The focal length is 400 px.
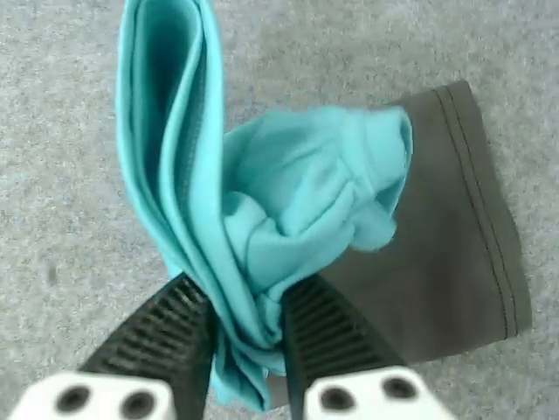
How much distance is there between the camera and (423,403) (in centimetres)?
7.3

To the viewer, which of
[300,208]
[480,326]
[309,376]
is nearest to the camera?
[309,376]

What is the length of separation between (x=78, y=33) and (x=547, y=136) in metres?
0.304

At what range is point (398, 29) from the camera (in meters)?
0.249

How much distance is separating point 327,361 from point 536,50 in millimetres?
256

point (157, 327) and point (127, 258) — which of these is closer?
point (157, 327)

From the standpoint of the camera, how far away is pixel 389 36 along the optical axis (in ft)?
0.818

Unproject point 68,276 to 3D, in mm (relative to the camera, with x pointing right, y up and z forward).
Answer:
(-134, -46, 259)

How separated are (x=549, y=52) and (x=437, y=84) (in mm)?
73

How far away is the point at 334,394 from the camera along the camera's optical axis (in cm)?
7.7

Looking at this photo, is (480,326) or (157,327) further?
(480,326)

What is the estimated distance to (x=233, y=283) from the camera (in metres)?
0.110

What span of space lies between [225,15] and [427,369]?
10.17 inches

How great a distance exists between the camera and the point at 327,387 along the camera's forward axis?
7.6cm

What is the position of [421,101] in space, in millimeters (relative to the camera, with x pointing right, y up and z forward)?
(91, 64, 248)

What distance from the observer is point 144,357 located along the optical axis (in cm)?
8.6

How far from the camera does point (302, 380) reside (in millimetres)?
83

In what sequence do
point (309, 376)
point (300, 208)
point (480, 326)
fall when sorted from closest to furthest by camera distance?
point (309, 376) < point (300, 208) < point (480, 326)

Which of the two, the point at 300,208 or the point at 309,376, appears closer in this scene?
the point at 309,376

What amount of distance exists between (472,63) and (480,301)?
0.146m

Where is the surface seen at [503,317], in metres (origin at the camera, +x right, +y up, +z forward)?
(0.138, -0.068, 0.240)

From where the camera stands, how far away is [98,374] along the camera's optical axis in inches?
3.10

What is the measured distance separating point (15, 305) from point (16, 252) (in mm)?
35
